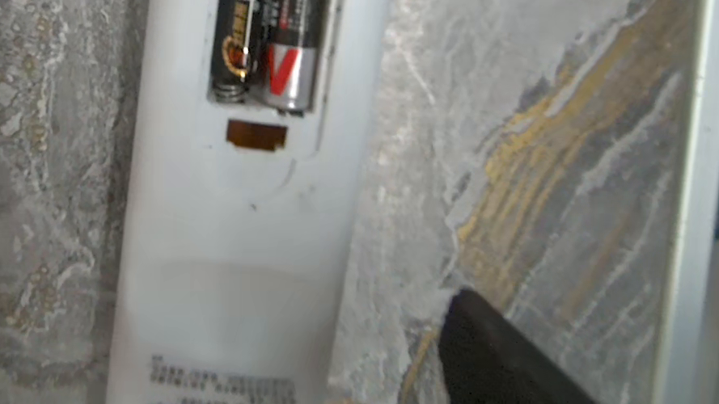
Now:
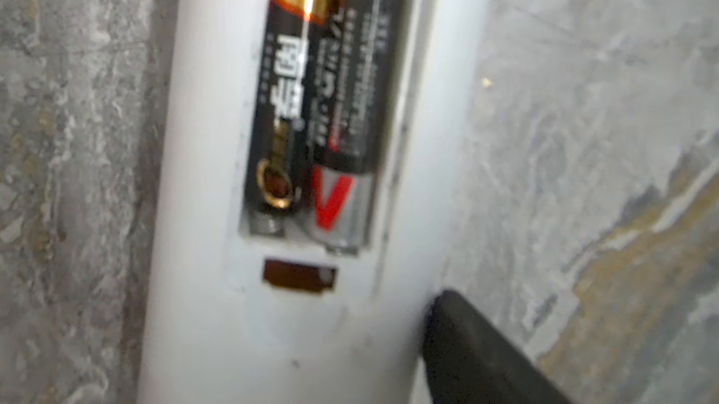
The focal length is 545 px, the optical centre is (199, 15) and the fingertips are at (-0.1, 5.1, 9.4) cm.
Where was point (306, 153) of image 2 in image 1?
[262, 32]
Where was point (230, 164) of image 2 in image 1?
[200, 39]
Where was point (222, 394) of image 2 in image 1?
[193, 238]
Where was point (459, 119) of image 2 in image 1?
[381, 1]
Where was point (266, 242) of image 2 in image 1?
[229, 106]
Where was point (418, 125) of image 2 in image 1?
[348, 6]
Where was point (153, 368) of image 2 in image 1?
[133, 223]
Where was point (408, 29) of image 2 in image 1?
out of view
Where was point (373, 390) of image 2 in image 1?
[318, 228]
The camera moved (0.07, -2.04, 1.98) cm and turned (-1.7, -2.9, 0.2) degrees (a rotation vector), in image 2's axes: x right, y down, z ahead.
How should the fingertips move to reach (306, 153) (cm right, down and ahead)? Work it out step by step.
In image 1: (262, 32)
Lens distortion: small
Without the rotation = (262, 32) rotated by (1.7, 2.9, -0.2) degrees = (290, 16)
Disparity in y = 16 - 153 = -137 px
Pixels from centre = 16 - 15 = 1 px
Depth = (focal length * move down - pixels from centre * move ahead) / disparity = (545 * (-2.04) - 1 * 1.98) / (-137) = (-1111.8 - 1.98) / (-137) = -1113.78 / (-137) = 8.1 cm
Right of the camera ≈ 1.6 cm
Down from the camera ≈ 1.9 cm
From the fingertips = (right, down, depth) - fingertips = (1.6, 1.9, 8.1) - (-0.1, 5.1, 9.4) = (1.7, -3.2, -1.3) cm
If I closed now, would that point be between the fingertips? no
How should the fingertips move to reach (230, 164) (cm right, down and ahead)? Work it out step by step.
In image 1: (200, 39)
Lens distortion: small
Without the rotation = (200, 39) rotated by (1.7, 2.9, -0.2) degrees = (228, 23)
Disparity in y = 23 - 164 = -141 px
Pixels from centre = 23 - 15 = 8 px
Depth = (focal length * move down - pixels from centre * move ahead) / disparity = (545 * (-2.04) - 8 * 1.98) / (-141) = (-1111.8 - 15.84) / (-141) = -1127.64 / (-141) = 8.0 cm
Right of the camera ≈ 0.5 cm
Down from the camera ≈ 2.0 cm
From the fingertips = (right, down, depth) - fingertips = (0.5, 2.0, 8.0) - (-0.1, 5.1, 9.4) = (0.6, -3.1, -1.4) cm
If I closed now, would that point be between the fingertips? no
